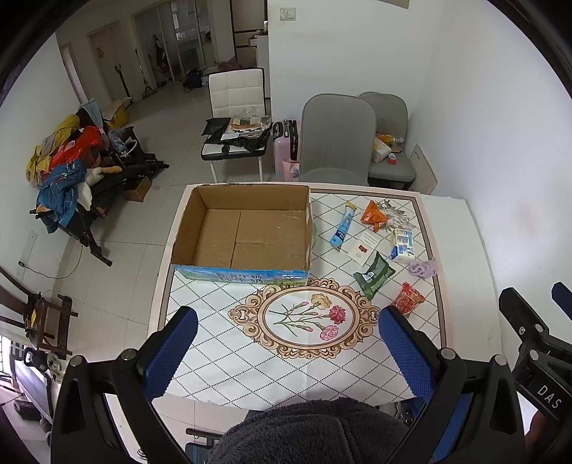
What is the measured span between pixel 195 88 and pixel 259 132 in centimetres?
296.1

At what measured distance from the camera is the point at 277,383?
45.1 cm

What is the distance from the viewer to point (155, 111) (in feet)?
8.553

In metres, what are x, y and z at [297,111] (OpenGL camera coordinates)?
(0.068, 0.915, -1.328)

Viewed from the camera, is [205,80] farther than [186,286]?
Yes

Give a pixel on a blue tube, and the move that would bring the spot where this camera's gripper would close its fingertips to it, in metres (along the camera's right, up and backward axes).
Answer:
(342, 228), offset (0.163, 0.075, -0.507)

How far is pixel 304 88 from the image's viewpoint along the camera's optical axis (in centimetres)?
117.1

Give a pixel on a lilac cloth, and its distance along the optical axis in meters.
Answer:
(424, 267), 0.566 meters

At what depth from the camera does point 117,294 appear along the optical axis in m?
1.245

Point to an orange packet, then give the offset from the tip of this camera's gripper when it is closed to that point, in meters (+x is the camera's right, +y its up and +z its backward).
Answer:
(374, 216), offset (0.264, 0.115, -0.501)

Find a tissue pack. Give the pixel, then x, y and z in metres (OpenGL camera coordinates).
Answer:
(402, 245), at (0.340, -0.007, -0.587)

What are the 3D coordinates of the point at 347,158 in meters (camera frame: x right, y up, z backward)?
(0.328, 0.463, -1.110)

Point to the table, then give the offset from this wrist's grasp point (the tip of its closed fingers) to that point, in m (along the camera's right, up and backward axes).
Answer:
(222,361), offset (-0.164, -0.262, -0.344)

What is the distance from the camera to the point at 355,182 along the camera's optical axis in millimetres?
1148

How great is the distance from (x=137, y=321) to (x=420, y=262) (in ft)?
5.304

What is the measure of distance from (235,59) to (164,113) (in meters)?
1.608

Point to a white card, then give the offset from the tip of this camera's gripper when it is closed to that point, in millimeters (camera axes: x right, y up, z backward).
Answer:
(365, 246), offset (229, 22, -490)

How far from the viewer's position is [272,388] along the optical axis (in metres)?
0.445

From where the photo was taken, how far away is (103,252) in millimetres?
1410

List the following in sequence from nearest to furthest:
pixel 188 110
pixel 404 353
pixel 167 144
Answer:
1. pixel 404 353
2. pixel 167 144
3. pixel 188 110

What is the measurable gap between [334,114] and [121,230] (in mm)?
1859

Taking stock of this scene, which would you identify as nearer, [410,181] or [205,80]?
[410,181]

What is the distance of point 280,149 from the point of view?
4.191ft
